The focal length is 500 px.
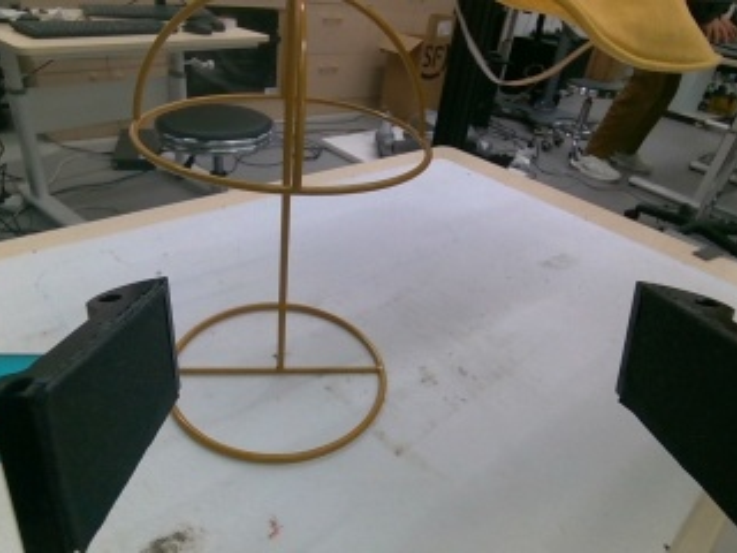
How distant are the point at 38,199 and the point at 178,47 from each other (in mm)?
759

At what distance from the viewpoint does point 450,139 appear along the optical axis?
1627 millimetres

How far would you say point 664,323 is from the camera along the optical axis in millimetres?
86

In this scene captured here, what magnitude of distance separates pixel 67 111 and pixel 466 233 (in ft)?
5.554

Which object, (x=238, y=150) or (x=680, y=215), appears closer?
(x=238, y=150)

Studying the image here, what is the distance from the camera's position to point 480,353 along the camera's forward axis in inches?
16.53

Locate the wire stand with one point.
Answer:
(284,266)

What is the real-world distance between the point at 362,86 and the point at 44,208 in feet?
7.202

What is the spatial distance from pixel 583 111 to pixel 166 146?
2844 mm

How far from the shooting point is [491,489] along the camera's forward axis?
1.023ft

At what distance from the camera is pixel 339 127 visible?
9.914 feet

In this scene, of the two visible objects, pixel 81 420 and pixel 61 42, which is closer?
pixel 81 420

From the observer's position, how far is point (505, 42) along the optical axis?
11.860 ft

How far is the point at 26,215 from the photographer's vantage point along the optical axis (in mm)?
1726

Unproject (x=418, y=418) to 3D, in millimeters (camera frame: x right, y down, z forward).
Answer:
(34, 99, 352)

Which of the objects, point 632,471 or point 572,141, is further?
point 572,141

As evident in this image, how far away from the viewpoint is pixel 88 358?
0.063 metres

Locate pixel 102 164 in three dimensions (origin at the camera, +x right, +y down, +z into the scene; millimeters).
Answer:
(-1175, -493, 2151)
